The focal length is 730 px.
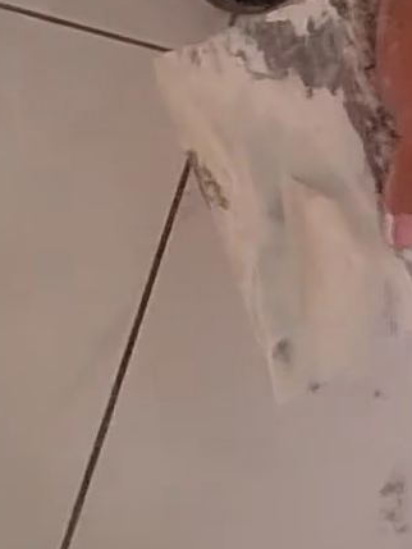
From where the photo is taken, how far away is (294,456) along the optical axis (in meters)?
0.450

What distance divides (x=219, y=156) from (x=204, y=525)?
0.943 feet

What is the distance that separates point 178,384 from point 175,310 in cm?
4.9

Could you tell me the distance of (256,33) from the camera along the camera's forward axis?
0.879 ft

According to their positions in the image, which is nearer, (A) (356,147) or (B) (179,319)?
(A) (356,147)

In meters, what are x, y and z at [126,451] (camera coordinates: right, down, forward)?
(-0.052, 0.116, 0.490)

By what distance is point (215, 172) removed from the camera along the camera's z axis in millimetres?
267

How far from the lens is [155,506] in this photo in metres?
0.481

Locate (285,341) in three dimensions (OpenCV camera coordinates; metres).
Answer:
(0.033, 0.027, 0.296)

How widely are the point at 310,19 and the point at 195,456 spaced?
30.0cm

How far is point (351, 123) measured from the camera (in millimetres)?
288

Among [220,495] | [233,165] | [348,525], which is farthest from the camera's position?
[220,495]

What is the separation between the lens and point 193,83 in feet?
0.866

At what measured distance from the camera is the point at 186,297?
48.3 centimetres

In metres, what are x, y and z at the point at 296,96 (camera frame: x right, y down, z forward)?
(0.035, -0.068, 0.278)

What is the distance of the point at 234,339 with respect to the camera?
473 millimetres

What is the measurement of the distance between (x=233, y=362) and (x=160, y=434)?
0.069m

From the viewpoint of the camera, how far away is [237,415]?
0.472m

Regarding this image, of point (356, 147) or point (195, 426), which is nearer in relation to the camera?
point (356, 147)

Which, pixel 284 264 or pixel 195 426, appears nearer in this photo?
pixel 284 264

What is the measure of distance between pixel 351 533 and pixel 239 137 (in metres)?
0.263

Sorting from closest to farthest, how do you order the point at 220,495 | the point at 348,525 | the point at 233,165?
the point at 233,165 < the point at 348,525 < the point at 220,495

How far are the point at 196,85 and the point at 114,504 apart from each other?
315 mm
